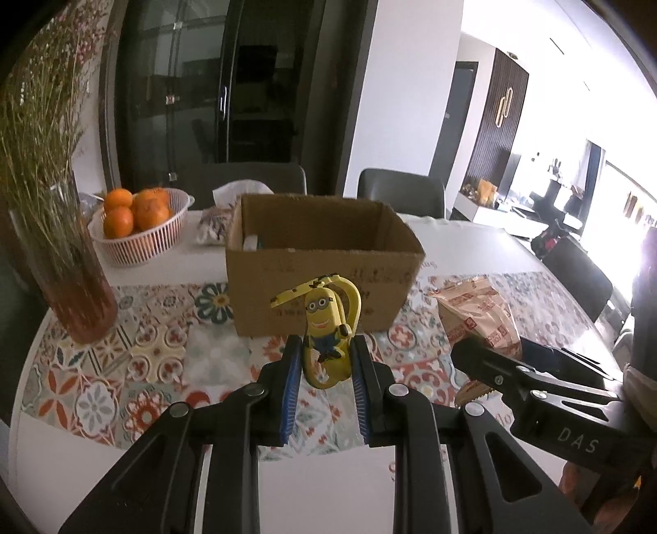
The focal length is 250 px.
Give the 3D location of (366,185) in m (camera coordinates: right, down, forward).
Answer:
(0.126, -0.291, 0.743)

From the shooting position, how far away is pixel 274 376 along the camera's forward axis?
0.089 metres

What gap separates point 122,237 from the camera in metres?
0.358

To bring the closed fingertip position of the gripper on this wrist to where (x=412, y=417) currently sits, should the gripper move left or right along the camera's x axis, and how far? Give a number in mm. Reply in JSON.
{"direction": "right", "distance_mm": 26}

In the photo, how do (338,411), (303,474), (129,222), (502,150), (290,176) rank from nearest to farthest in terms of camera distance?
1. (303,474)
2. (338,411)
3. (129,222)
4. (290,176)
5. (502,150)

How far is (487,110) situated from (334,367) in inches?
124.75

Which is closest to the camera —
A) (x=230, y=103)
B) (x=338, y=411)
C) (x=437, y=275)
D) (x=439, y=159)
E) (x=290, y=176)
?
(x=338, y=411)

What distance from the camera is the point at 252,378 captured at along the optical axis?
0.296 m

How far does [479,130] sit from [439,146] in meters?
0.743

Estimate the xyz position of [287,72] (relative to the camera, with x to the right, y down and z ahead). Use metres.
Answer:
(-0.236, -1.272, 1.150)

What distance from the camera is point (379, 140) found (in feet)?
4.432

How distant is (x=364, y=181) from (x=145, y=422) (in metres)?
0.791

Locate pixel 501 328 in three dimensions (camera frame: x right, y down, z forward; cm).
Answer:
(10.6, 3.0, 12.4)

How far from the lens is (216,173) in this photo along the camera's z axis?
59.7 centimetres

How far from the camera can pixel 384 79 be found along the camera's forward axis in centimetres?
108.8

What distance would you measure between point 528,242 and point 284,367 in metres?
3.809

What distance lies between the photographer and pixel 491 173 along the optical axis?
96.43 inches

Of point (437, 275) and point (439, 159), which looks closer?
point (437, 275)

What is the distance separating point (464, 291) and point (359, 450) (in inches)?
8.55

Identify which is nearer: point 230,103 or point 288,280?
point 288,280

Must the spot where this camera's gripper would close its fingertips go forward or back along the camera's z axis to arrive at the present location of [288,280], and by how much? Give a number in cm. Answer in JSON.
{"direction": "forward", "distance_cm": 14.9}

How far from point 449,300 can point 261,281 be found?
0.200 metres

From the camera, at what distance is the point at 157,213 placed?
39.1cm

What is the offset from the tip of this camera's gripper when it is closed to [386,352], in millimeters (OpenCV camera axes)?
(90, 74, 226)

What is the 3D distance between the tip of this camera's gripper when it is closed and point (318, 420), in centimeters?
19.0

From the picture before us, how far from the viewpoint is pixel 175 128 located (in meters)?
1.112
